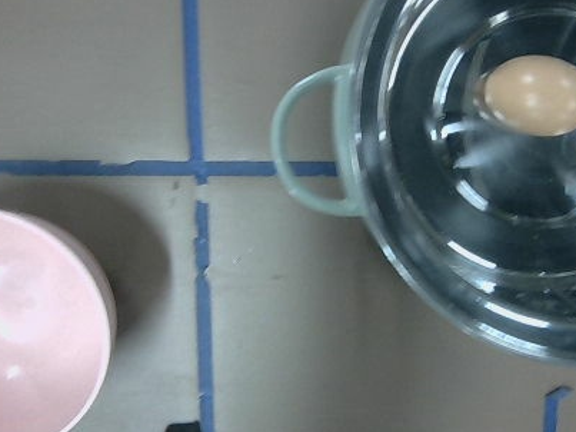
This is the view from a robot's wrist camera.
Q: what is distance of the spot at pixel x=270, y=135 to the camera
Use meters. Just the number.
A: 0.448
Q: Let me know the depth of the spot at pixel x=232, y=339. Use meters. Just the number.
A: 0.479
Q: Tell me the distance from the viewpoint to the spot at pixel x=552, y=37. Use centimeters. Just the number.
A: 39.7
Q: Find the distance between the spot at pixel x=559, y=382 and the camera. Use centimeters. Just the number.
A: 46.9
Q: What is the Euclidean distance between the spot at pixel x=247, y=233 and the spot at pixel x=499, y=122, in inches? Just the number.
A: 7.3
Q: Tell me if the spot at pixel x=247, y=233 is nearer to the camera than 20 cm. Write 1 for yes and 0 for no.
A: 0
